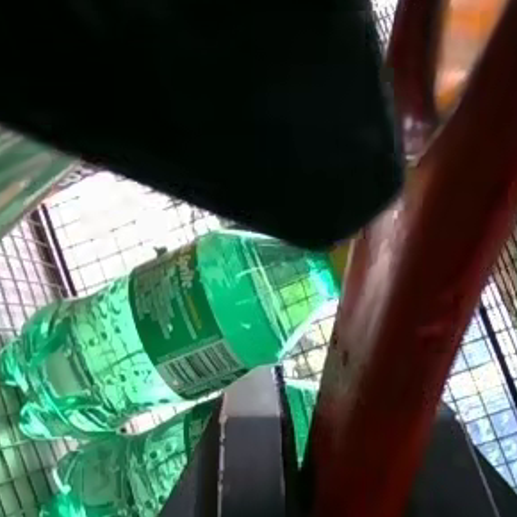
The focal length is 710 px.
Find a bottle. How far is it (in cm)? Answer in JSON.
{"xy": [218, 307], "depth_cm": 26.0}
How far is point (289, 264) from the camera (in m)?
0.267
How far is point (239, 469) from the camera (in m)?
0.069
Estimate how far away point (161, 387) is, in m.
0.274
